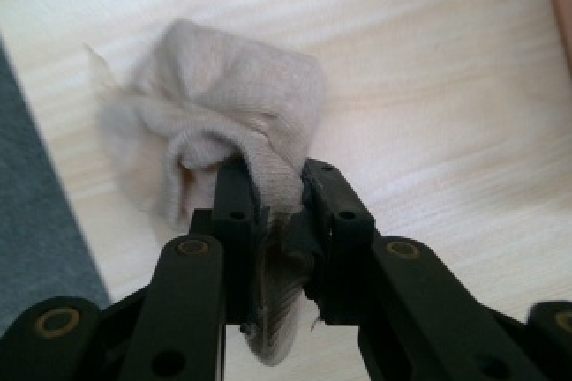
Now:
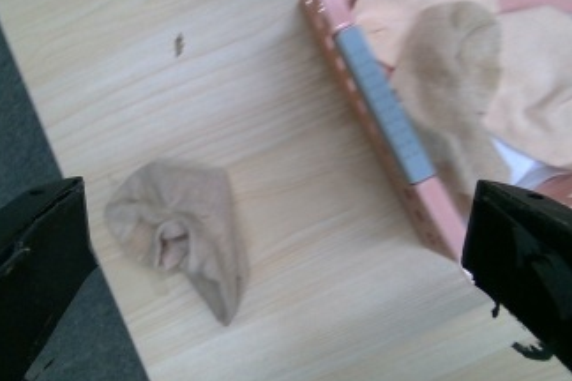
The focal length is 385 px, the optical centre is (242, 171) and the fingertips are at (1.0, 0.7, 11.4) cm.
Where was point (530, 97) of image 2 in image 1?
out of view
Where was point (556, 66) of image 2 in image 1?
out of view
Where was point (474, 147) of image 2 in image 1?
out of view
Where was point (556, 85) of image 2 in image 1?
out of view
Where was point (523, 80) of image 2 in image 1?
out of view
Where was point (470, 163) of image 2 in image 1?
out of view
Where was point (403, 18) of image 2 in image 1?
out of view
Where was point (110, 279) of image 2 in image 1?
[87, 230]
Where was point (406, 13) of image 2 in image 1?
out of view
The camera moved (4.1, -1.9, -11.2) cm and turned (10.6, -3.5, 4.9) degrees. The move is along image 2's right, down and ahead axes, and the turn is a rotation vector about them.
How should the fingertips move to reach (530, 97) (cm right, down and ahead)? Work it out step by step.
In image 1: out of view, so can't triangulate
Estimated depth ≈ 23.3 cm
Right of the camera ≈ 17.7 cm
Down from the camera ≈ -4.5 cm
From the fingertips = (right, down, depth) - fingertips = (17.7, -4.5, 23.3) - (1.0, 0.7, 11.4) = (16.7, -5.2, 11.9) cm
Would closing now pinch that exact spot? no
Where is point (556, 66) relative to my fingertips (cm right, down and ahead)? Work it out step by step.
In image 1: out of view, so can't triangulate
Estimated depth ≈ 23.0 cm
Right of the camera ≈ 19.1 cm
Down from the camera ≈ -6.4 cm
From the fingertips = (right, down, depth) - fingertips = (19.1, -6.4, 23.0) - (1.0, 0.7, 11.4) = (18.1, -7.1, 11.6) cm
Would closing now pinch that exact spot? no
